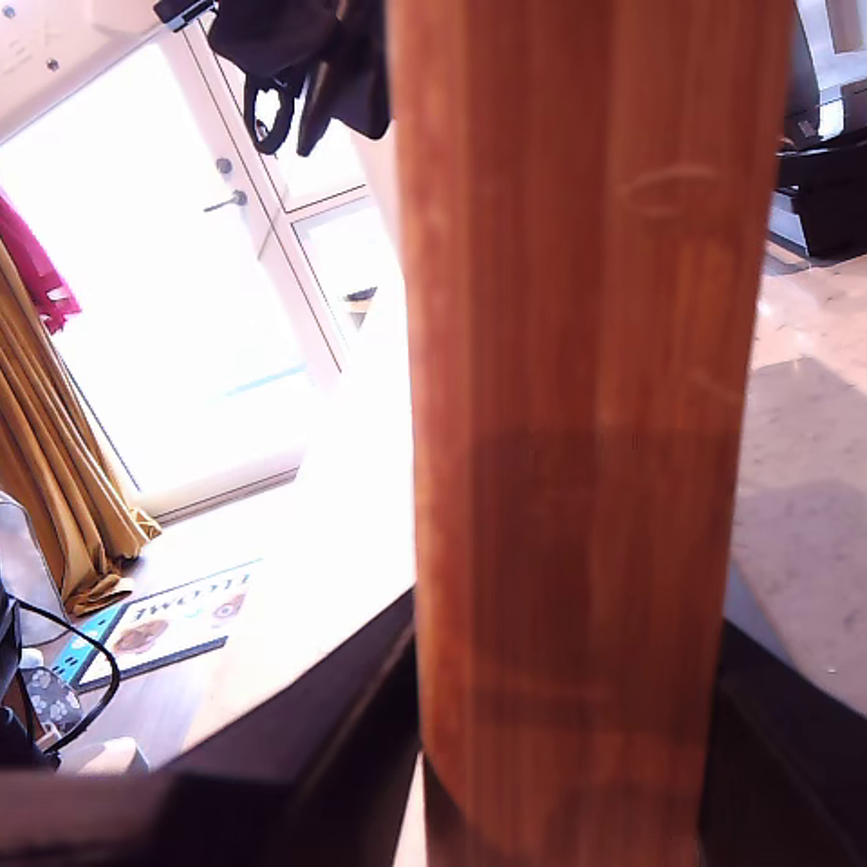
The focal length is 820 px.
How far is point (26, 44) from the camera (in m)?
0.44
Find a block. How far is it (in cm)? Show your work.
Position in the image: (578, 362)
Edge pixels: (414, 433), (741, 433)
Apparent size = 741 - 414 = 327 px
Physical size ≈ 3.6 cm
Distance from the camera = focal length * physical size / apparent size = 820 * 3.6 / 327 = 9.0 cm
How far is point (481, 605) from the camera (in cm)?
9.7
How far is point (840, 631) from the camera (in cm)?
28.3
